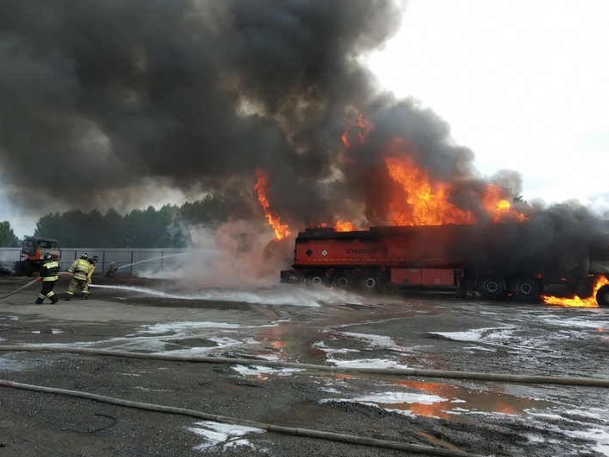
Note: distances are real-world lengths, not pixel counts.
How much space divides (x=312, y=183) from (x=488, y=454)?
1979cm

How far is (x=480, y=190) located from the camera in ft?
55.9

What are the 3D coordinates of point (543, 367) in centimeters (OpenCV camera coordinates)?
(291, 169, 522)

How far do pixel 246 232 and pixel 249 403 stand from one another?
2110cm

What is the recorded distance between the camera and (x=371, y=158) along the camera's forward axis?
19.9 meters

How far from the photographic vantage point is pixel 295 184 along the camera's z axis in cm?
2197

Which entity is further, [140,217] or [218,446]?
[140,217]

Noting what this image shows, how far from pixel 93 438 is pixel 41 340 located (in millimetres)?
4317

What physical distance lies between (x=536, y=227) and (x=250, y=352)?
12.7 metres

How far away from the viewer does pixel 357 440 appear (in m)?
2.92

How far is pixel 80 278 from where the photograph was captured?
1246cm

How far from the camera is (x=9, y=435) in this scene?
3.06 m

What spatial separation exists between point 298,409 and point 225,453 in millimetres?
948

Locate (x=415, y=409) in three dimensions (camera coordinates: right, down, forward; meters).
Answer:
(0.94, 1.54, 3.68)

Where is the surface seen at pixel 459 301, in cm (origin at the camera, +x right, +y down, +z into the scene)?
(552, 259, 1536)

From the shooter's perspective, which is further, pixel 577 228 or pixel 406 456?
pixel 577 228

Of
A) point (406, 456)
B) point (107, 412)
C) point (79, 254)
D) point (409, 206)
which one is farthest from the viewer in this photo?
point (79, 254)

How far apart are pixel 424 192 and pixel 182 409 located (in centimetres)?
1624

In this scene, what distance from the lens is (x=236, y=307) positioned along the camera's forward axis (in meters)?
11.2

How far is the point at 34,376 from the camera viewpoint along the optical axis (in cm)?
455

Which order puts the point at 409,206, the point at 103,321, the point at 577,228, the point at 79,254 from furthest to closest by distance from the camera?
the point at 79,254
the point at 409,206
the point at 577,228
the point at 103,321

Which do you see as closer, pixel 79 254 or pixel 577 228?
pixel 577 228

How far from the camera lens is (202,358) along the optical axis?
5.23 metres
